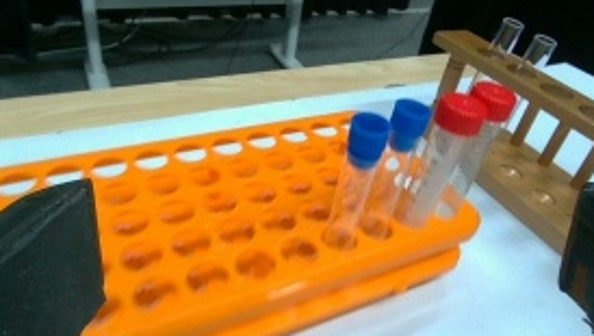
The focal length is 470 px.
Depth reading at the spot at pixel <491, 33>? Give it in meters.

1.397 metres.

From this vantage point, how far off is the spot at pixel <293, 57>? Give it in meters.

1.938 metres.

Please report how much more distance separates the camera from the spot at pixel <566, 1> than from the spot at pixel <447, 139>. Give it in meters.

0.966 metres.

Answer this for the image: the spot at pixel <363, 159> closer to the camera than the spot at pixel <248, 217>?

Yes.

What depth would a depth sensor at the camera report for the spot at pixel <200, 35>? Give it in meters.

2.098 metres.

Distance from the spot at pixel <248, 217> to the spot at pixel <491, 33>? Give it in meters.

1.371 metres.

